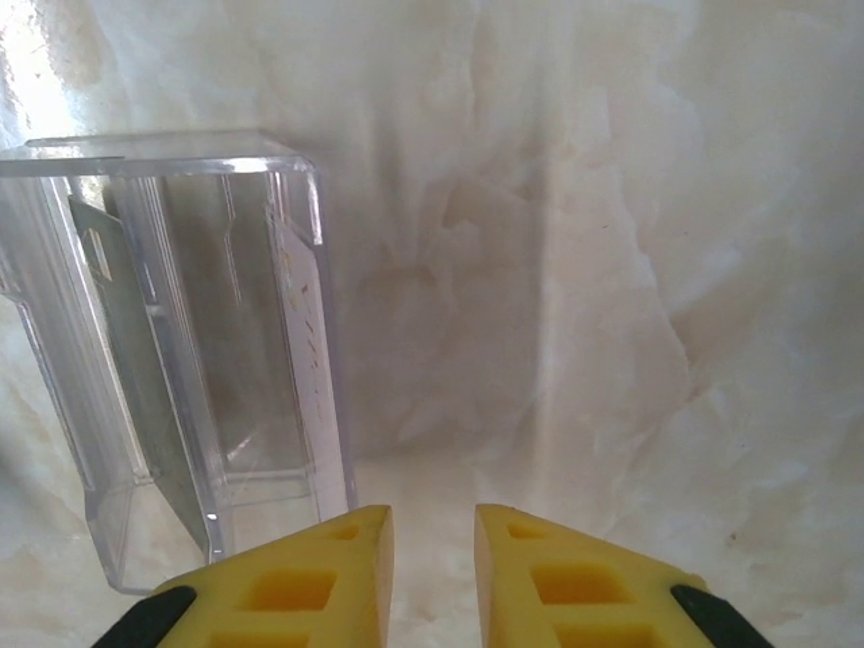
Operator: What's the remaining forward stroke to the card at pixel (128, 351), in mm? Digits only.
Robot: 68
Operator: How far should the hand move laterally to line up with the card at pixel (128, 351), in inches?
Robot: left by 3.5
